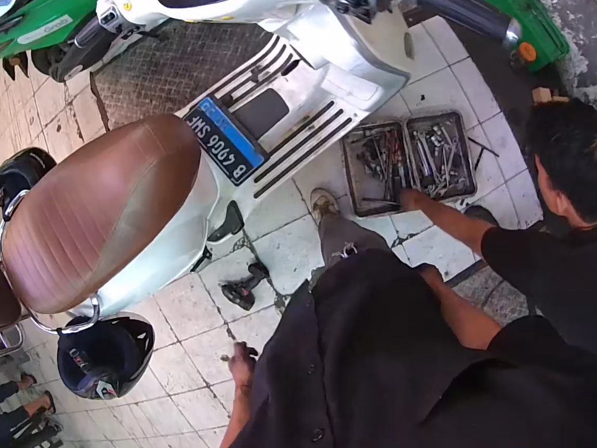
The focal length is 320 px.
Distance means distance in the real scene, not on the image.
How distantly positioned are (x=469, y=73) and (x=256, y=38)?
1004 millimetres

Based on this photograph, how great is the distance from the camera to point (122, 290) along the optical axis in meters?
0.733

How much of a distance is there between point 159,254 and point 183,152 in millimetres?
269

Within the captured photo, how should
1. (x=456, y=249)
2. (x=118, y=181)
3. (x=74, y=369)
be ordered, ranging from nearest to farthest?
(x=118, y=181)
(x=74, y=369)
(x=456, y=249)

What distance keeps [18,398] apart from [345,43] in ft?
9.815

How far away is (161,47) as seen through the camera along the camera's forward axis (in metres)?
1.280

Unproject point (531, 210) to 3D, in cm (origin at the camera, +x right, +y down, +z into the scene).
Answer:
(112.1, -5.1, 123.7)

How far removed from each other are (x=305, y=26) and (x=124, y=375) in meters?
0.928

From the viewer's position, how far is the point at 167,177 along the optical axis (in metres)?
0.628

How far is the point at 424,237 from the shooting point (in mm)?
1340

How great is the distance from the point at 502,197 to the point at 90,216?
1.543 metres

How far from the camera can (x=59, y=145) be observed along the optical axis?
4.634 feet

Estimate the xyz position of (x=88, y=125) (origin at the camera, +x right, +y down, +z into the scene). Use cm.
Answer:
(-108.1, -51.1, 134.7)

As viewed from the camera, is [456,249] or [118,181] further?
[456,249]

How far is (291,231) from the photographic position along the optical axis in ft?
4.466

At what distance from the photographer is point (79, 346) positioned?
2.373 feet

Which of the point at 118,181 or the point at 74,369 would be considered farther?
the point at 74,369

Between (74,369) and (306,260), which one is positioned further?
(306,260)

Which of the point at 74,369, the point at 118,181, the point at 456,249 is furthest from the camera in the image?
the point at 456,249

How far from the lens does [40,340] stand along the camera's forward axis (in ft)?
5.270

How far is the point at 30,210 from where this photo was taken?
1.860 ft

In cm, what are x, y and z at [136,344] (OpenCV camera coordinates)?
(-48.3, 37.2, 83.5)

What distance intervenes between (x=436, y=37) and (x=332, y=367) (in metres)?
1.488
